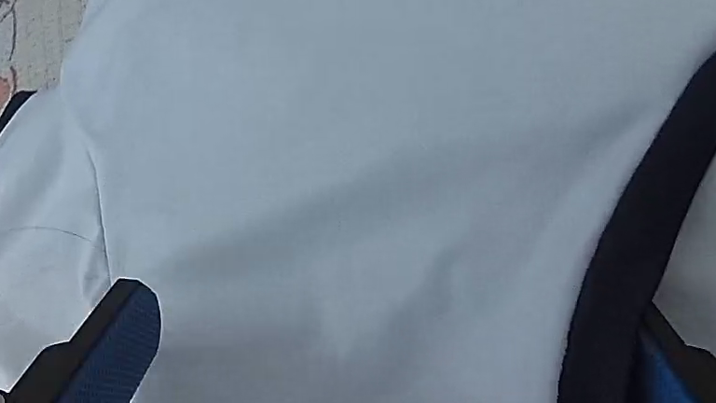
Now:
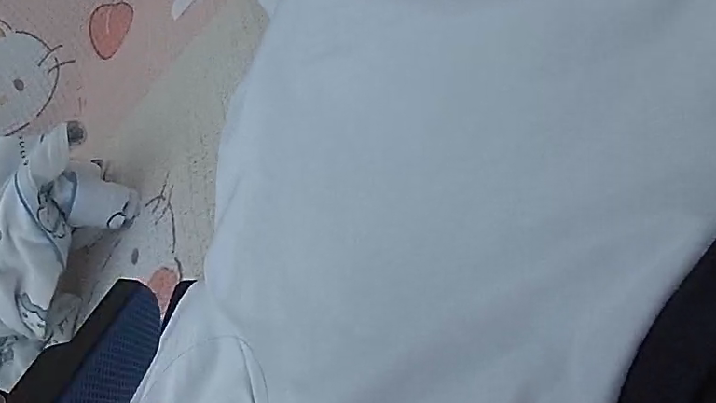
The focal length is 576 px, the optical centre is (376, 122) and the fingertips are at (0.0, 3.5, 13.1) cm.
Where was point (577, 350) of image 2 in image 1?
[511, 224]
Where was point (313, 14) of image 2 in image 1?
out of view
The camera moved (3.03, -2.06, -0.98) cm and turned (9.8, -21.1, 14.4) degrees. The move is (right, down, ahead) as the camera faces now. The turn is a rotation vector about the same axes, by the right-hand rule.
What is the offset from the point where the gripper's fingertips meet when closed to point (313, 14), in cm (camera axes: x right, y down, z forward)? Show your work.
Same point in image 1: out of view, so can't triangulate
Depth by eye ≈ 19.1 cm
Right of the camera = (x - centre x) * depth / focal length = (313 - 376) * 19.1 / 576 = -2.1 cm
Down from the camera = (y - centre y) * depth / focal length = (14 - 122) * 19.1 / 576 = -3.6 cm
From the fingertips = (right, down, depth) - fingertips = (-2.1, -3.6, 19.1) - (0.0, 3.5, 13.1) = (-2.1, -7.1, 6.0) cm
Between the fingers? no
